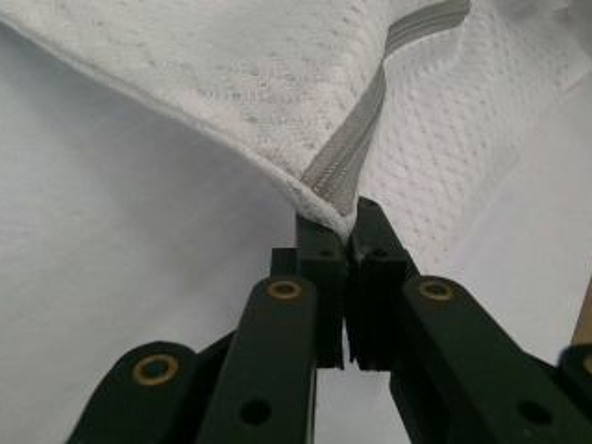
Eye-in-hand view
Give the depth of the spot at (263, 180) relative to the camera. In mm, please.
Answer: 129mm.
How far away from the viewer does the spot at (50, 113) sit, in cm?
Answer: 11.0cm.
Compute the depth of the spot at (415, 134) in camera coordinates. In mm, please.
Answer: 166mm.
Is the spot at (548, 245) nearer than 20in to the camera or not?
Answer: Yes.
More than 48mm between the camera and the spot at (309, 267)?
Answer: Yes.
